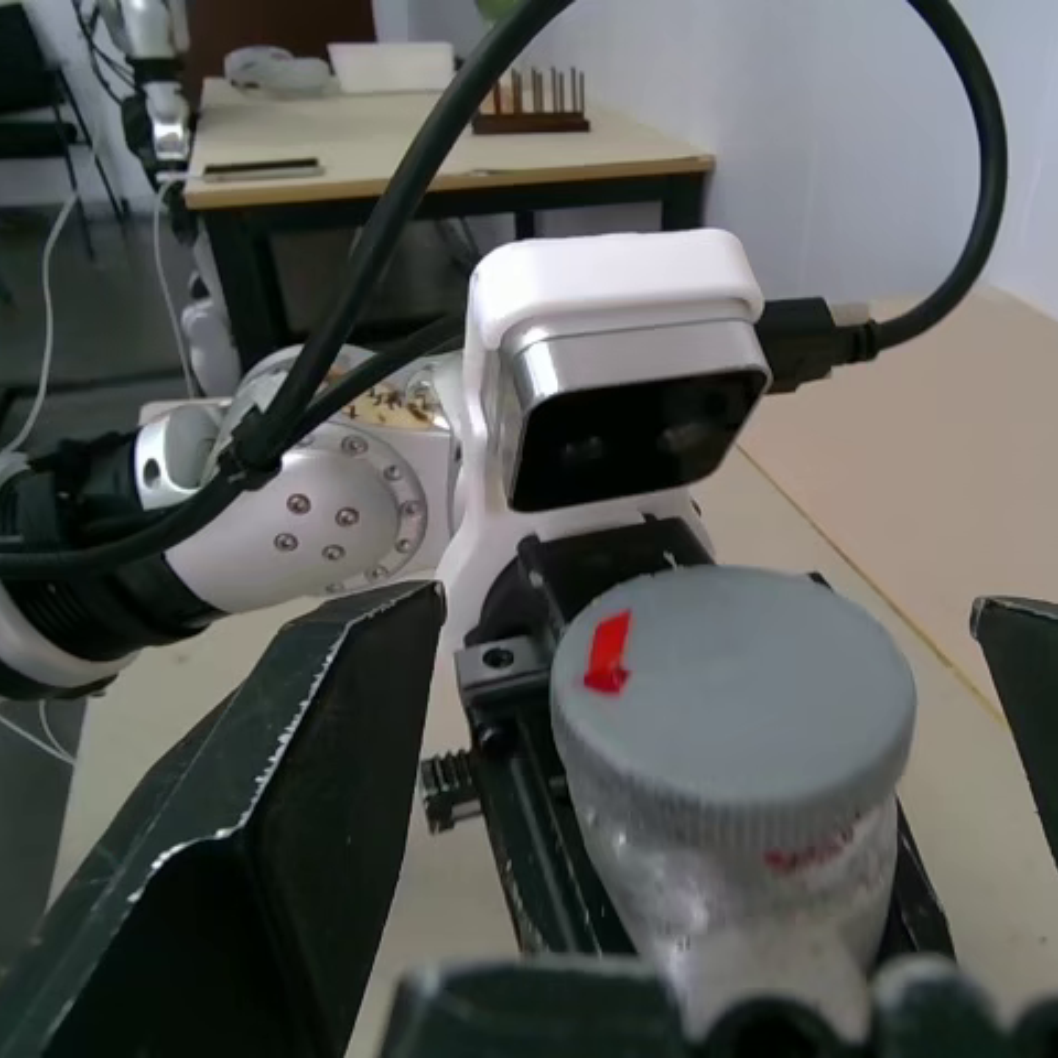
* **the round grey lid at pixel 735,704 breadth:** 4.5 cm
